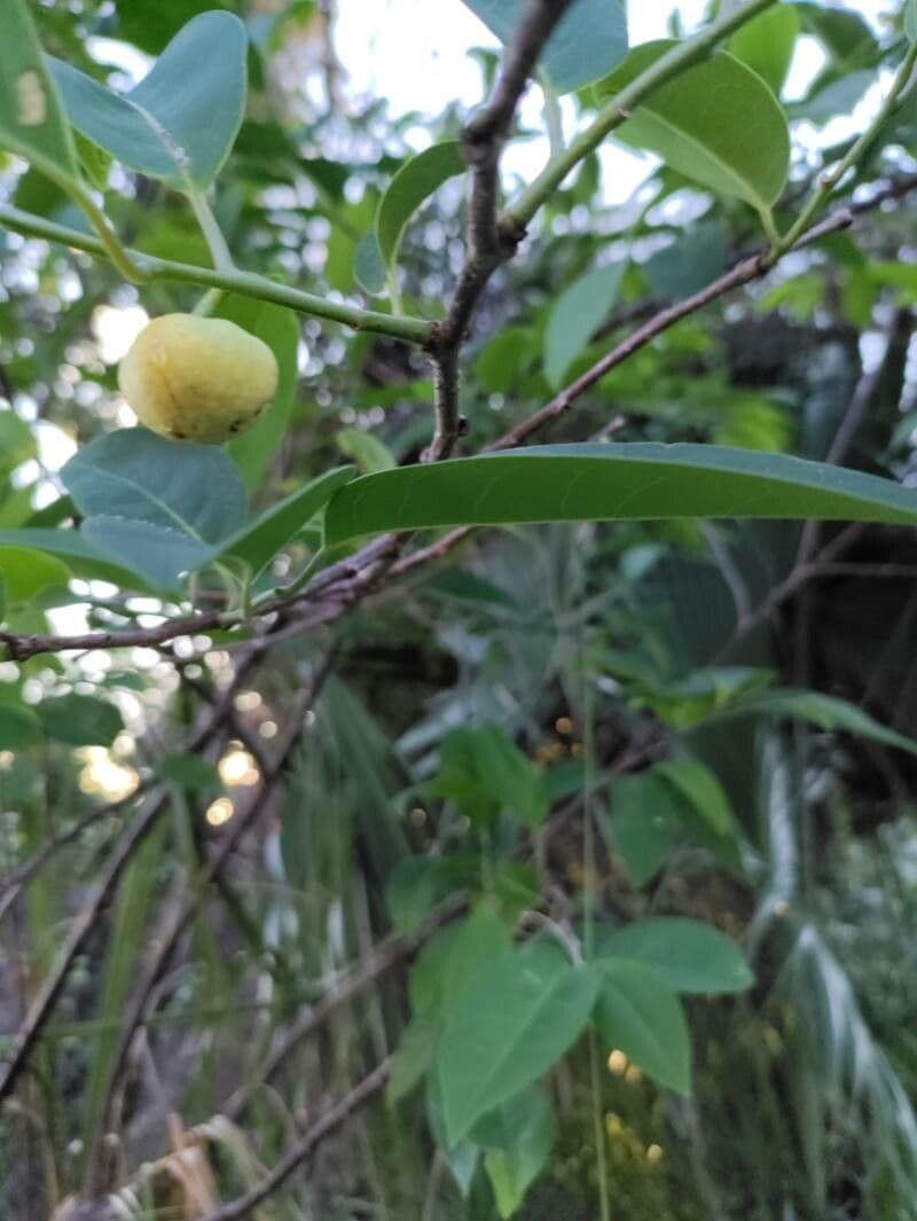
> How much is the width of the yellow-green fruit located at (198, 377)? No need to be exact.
I'd put it at 1 inch.
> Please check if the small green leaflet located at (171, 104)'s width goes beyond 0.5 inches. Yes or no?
yes
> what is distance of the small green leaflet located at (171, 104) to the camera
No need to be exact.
Somewhere near 10 inches.
